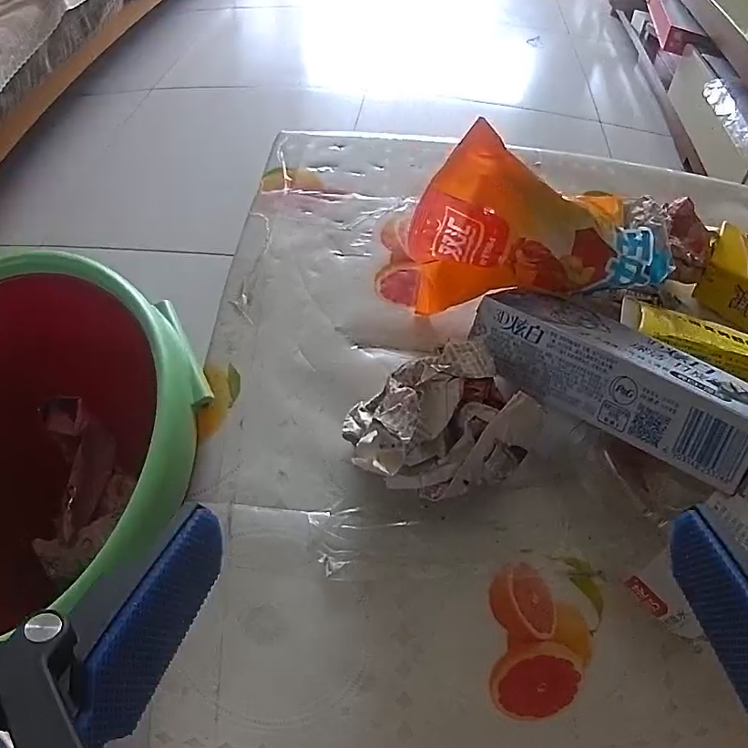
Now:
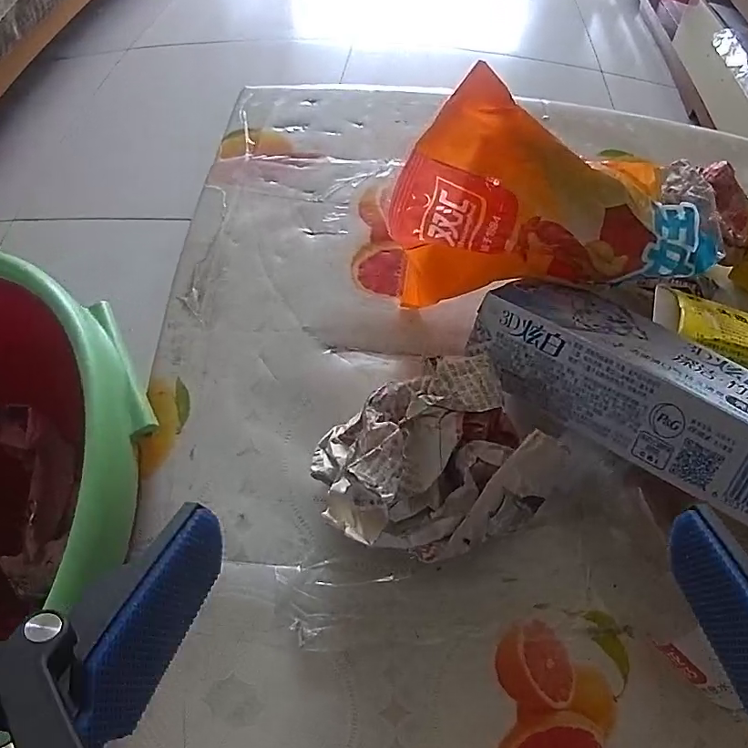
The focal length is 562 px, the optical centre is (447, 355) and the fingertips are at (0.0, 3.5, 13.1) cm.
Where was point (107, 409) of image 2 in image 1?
[174, 382]
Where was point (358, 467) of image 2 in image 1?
[383, 418]
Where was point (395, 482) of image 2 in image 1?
[412, 429]
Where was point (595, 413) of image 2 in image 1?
[568, 387]
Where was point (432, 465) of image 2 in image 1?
[440, 418]
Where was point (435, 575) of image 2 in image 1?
[439, 522]
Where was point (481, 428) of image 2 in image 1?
[478, 393]
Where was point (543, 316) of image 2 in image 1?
[527, 313]
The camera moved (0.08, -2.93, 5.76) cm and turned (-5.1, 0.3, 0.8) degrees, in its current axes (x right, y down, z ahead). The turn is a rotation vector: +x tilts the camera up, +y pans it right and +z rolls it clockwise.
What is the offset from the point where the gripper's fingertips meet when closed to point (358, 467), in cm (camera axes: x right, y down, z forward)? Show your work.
In image 1: (383, 418)
Lens distortion: small
Without the rotation = (383, 418) rotated by (5.1, -0.3, -0.8) degrees = (381, 369)
Parallax in y = 369 − 467 = -98 px
Pixels from centre = 369 − 355 = 14 px
Depth = (focal length × move down − pixels from centre × move ahead) / parallax = (562 × (-2.93) − 14 × 5.76) / (-98) = (-1646.66 − 80.64) / (-98) = -1727.3 / (-98) = 17.6 cm
Right of the camera = (x − centre x) × depth / focal length = (358 − 447) × 17.6 / 562 = -2.8 cm
Down from the camera = (y − centre y) × depth / focal length = (467 − 355) × 17.6 / 562 = 3.5 cm
From the fingertips = (right, down, depth) − fingertips = (-2.8, 3.5, 17.6) − (0.0, 3.5, 13.1) = (-2.8, 0.0, 4.5) cm
Would the fingertips close on that exact spot? no
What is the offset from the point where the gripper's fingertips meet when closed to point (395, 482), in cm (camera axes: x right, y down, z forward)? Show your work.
In image 1: (412, 429)
Lens distortion: small
Without the rotation = (412, 429) rotated by (5.1, -0.3, -0.8) degrees = (410, 379)
Parallax in y = 379 − 482 = -103 px
Pixels from centre = 379 − 355 = 24 px
Depth = (focal length × move down − pixels from centre × move ahead) / parallax = (562 × (-2.93) − 24 × 5.76) / (-103) = (-1646.66 − 138.24) / (-103) = -1784.9 / (-103) = 17.3 cm
Right of the camera = (x − centre x) × depth / focal length = (395 − 447) × 17.3 / 562 = -1.6 cm
Down from the camera = (y − centre y) × depth / focal length = (482 − 355) × 17.3 / 562 = 3.9 cm
From the fingertips = (right, down, depth) − fingertips = (-1.6, 3.9, 17.3) − (0.0, 3.5, 13.1) = (-1.6, 0.4, 4.2) cm
Would the fingertips close on that exact spot? no
